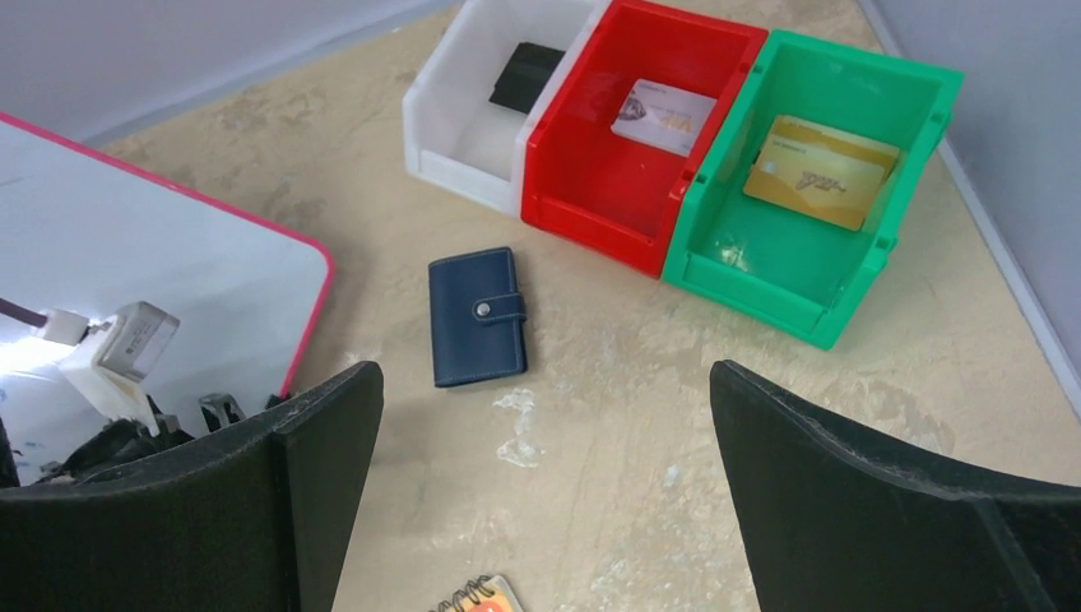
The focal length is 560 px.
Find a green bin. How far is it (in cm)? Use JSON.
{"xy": [785, 267], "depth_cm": 40.0}
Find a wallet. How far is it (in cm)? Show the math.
Pixel: (478, 305)
Edge pixels: (474, 253), (481, 380)
Apparent span = √((481 - 474)² + (380 - 253)²) = 127 px
Physical span ≈ 10.4 cm
Distance from the camera = focal length × physical span / apparent span = 560 × 10.4 / 127 = 45.9 cm
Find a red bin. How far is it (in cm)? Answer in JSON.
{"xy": [606, 181], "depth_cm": 45.6}
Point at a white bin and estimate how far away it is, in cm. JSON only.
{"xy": [467, 134], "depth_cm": 50.7}
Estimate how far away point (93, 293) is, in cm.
38.4
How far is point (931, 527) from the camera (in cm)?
6.3
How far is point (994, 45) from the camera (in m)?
0.365
